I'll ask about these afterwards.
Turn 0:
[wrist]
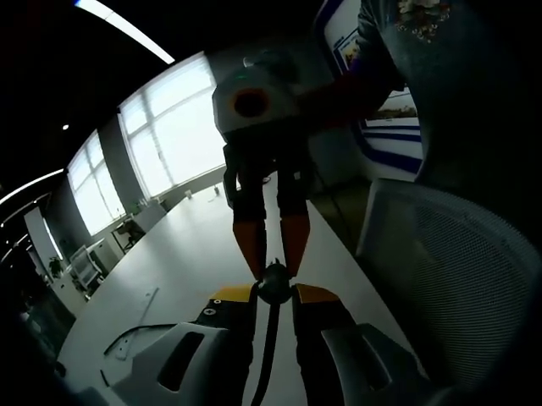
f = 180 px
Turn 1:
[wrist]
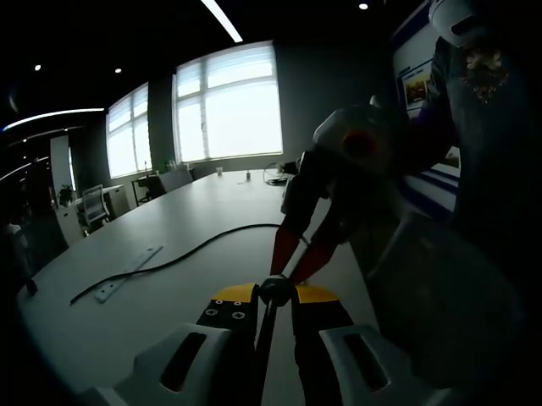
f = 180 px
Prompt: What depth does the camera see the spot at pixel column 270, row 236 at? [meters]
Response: 0.54 meters.

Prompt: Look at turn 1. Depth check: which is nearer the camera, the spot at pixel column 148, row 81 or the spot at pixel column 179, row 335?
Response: The spot at pixel column 179, row 335.

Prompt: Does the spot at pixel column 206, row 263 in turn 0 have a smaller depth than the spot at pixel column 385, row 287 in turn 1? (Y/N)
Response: N.

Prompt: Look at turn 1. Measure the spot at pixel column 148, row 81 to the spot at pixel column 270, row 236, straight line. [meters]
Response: 4.02 meters.

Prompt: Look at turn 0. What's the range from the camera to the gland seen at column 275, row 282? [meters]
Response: 0.11 meters.

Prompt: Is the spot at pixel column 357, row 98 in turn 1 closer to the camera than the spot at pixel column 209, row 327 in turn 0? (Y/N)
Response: N.

